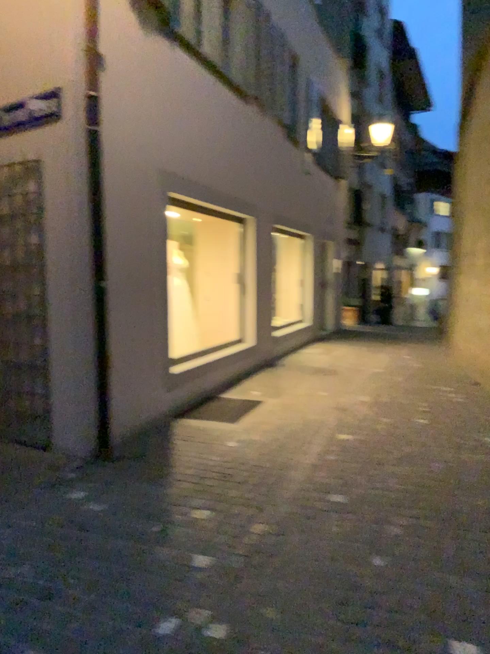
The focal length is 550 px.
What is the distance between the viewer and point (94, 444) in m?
4.01

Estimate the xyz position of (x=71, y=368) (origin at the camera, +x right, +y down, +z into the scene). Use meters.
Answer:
(-1.21, 0.34, 3.84)

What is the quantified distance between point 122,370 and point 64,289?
93 cm

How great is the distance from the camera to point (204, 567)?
249 centimetres

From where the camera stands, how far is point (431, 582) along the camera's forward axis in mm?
2314

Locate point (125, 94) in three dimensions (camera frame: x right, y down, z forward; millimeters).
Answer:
(-954, -1806, 4375)

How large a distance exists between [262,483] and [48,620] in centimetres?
162

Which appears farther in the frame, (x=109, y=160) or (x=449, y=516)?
(x=109, y=160)

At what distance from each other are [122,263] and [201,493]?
2011 millimetres

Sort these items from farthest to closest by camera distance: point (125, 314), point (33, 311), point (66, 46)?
point (125, 314), point (33, 311), point (66, 46)

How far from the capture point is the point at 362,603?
2.19 m

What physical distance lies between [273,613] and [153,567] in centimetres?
62

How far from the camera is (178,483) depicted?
344 cm

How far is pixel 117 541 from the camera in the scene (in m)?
2.67

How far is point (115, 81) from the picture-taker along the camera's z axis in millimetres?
4219

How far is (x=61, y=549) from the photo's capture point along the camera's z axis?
258 cm

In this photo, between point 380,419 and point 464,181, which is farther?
point 380,419

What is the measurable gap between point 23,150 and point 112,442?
2.26 metres

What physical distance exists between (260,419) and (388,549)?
7.89 feet

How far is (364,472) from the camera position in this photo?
3.56 metres

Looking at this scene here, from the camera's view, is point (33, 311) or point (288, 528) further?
point (33, 311)

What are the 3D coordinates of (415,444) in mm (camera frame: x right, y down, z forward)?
(1274, 923, 4039)

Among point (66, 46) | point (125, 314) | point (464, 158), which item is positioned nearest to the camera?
point (464, 158)
